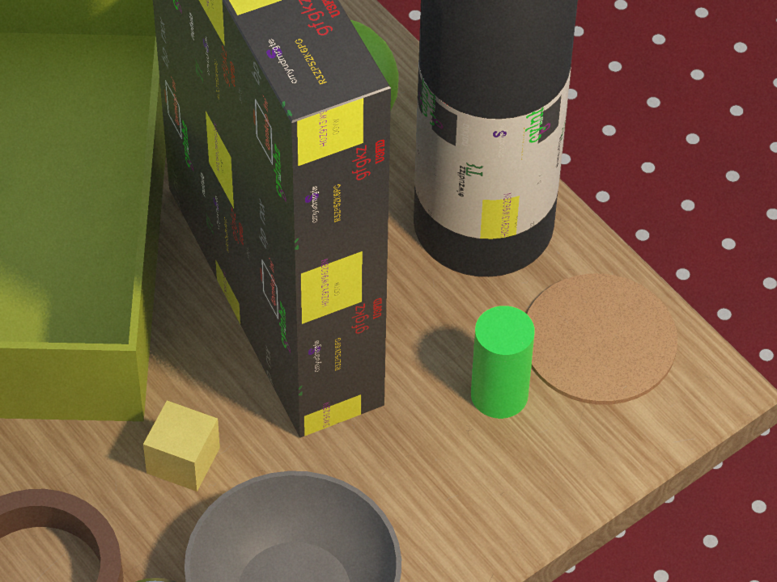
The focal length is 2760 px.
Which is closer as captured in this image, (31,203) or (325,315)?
(325,315)

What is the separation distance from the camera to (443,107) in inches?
62.01

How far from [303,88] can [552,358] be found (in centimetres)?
33.0

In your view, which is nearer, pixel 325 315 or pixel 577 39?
pixel 325 315

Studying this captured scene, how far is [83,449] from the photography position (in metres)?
1.617

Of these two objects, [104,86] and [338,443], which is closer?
[338,443]

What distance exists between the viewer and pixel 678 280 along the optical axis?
2499 mm

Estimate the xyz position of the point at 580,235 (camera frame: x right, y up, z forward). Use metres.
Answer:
(0.119, 0.034, 1.711)

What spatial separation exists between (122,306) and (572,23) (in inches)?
13.21

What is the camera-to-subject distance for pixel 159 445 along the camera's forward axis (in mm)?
1581

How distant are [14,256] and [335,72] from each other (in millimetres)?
369

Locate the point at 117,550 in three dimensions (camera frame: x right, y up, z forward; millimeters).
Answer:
(-152, -146, 1551)

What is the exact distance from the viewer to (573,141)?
2590 millimetres

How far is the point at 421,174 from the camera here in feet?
5.418

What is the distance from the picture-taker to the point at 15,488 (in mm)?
1601

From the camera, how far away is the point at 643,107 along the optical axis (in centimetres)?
261.5

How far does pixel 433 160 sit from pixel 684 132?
3.312 ft
